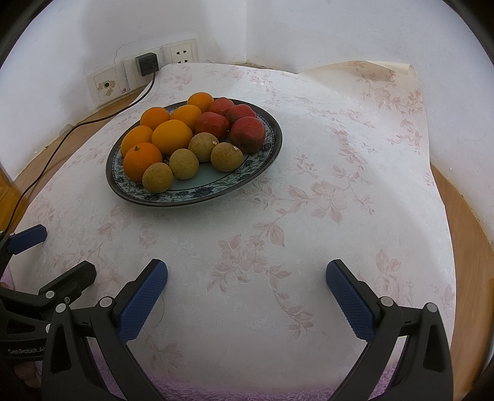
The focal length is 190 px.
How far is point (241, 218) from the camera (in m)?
0.134
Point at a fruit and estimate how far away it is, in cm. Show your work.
Pixel: (247, 133)
Endpoints: (229, 134), (265, 134)
Size in pixels = 265 − 229 = 36 px
Actual size ≈ 3.0 cm
Depth = focal length × actual size / size in pixels = 190 × 3.0 / 36 = 15.8 cm
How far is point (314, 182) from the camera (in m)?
0.156
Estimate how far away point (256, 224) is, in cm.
13.1
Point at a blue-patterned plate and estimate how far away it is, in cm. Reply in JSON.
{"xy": [210, 184], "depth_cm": 14.5}
